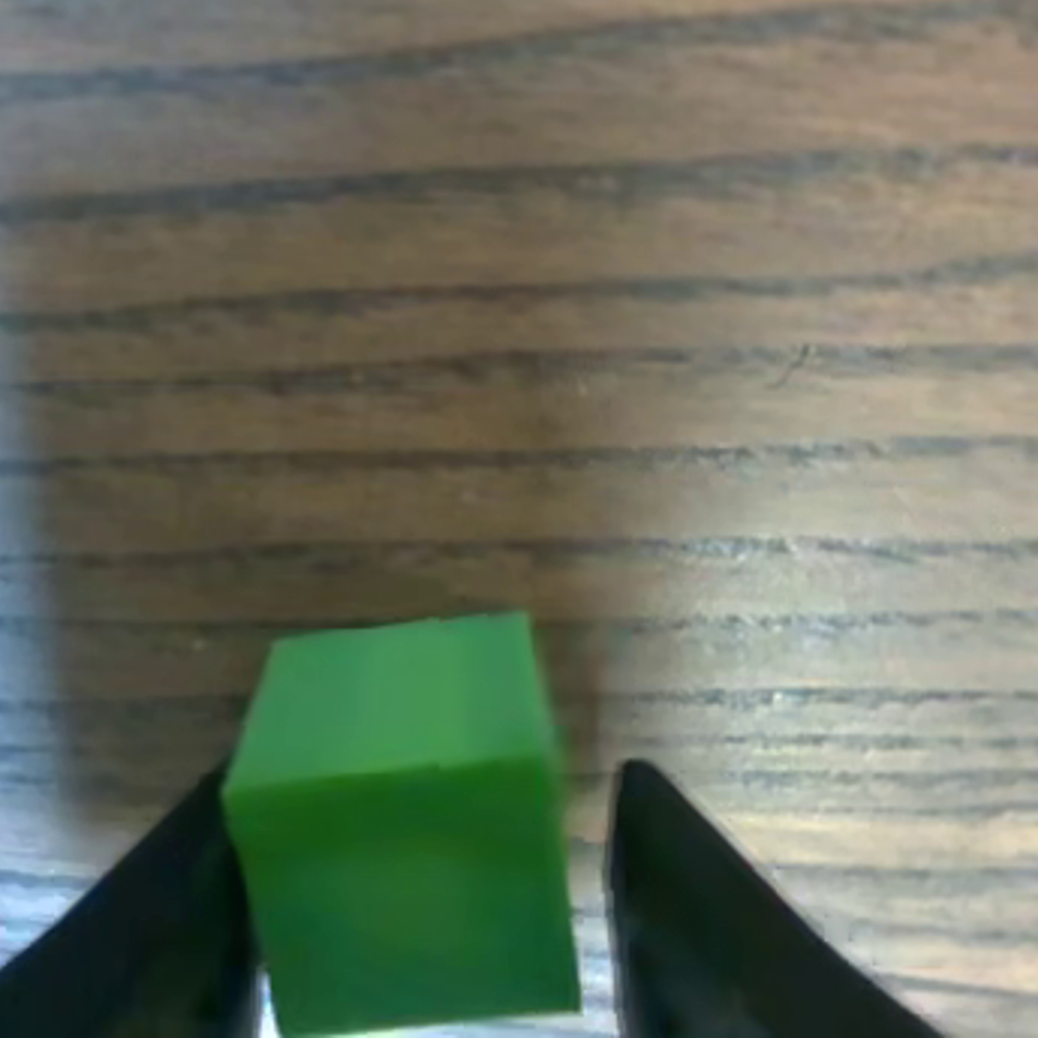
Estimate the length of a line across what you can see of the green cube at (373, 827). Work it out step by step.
Physical size ≈ 2.5 cm
Opposite edges: (237, 841), (560, 809)
Size in pixels = √((560 − 237)² + (841 − 809)²) = 325 px
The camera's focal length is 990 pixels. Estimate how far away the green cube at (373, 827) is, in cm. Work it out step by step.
Distance from the camera = focal length × physical size / size in pixels = 990 × 2.5 / 325 = 7.6 cm
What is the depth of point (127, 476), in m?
0.098
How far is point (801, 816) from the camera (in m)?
0.110
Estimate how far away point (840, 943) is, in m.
0.115
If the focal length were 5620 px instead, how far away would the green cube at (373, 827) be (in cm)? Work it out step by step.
Distance from the camera = focal length × physical size / size in pixels = 5620 × 2.5 / 325 = 43.2 cm
